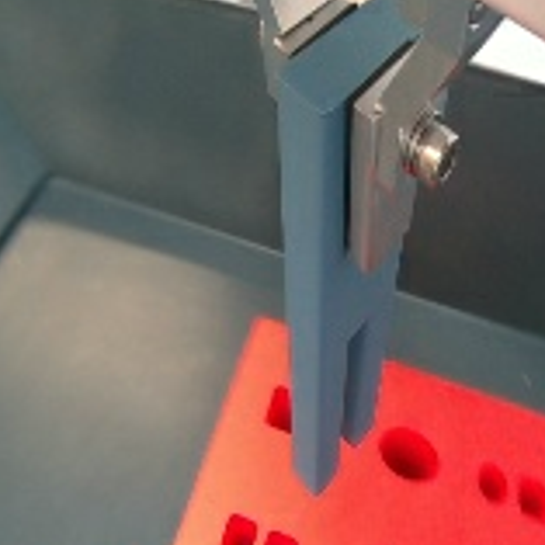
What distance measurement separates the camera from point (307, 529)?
0.312 m

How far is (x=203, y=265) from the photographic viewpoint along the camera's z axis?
48.4 centimetres

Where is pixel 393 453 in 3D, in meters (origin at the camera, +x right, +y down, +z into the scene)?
(0.082, 0.091, 0.355)

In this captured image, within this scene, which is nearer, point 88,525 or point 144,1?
point 88,525

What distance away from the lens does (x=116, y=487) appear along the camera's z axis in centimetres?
38.4

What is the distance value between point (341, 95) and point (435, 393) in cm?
27.1

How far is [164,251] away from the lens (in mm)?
493

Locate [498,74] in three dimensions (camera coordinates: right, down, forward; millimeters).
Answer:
(153, -101, 362)

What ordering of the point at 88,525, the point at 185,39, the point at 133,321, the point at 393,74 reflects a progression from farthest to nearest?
the point at 133,321, the point at 185,39, the point at 88,525, the point at 393,74

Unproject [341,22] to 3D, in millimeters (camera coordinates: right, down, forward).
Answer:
(16, -43, 127)

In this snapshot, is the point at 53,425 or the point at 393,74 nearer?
the point at 393,74

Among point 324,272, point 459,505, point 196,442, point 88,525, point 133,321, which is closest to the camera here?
point 324,272

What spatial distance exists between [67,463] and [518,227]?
357mm

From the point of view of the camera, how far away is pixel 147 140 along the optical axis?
0.483 meters

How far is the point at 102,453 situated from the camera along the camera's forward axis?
0.398m

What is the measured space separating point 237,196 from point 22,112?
207 mm

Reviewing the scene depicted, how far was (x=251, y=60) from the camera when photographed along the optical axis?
1.370 feet

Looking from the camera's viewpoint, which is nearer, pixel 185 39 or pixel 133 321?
pixel 185 39

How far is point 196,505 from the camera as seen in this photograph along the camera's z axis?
0.323 meters

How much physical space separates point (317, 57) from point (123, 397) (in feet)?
1.118

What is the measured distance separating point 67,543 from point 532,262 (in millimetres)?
370

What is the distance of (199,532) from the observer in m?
0.315

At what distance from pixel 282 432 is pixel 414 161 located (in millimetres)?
284
